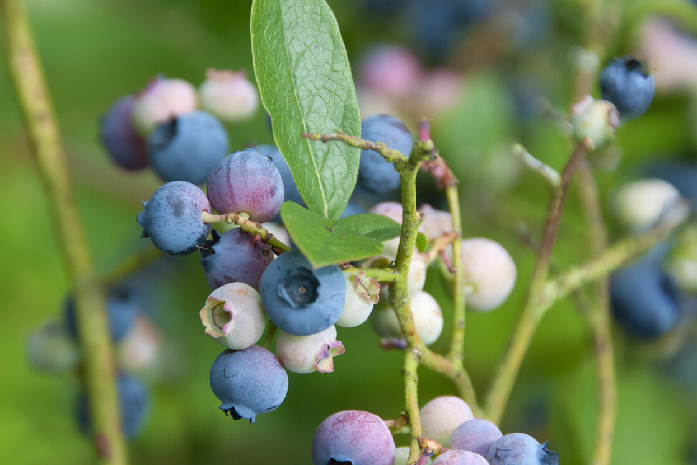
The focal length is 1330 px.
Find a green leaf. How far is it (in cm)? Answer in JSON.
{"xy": [304, 82], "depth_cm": 19.7}
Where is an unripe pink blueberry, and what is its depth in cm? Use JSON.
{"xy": [352, 447], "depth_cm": 18.8}
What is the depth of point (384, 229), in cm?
19.0
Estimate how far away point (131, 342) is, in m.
0.274
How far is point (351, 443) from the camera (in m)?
0.188
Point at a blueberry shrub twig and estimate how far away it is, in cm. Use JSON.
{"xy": [71, 264], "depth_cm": 24.7}
